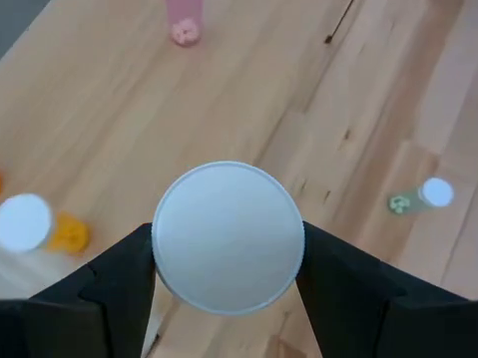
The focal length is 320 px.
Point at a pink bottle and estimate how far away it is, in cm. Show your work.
Location: (183, 32)
Edge pixels: (169, 22), (203, 22)
Size in pixels = 203 - 169 = 34 px
True size ≈ 2.4 cm
Distance = focal length · true size / size in pixels = 320 · 2.4 / 34 = 22.6 cm
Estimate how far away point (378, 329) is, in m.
0.06
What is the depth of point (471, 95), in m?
0.38
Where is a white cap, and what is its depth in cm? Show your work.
Location: (227, 219)
Edge pixels: (228, 162), (228, 314)
Size in pixels = 314 - 162 = 152 px
True size ≈ 4.5 cm
Distance = focal length · true size / size in pixels = 320 · 4.5 / 152 = 9.5 cm
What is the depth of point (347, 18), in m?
0.41
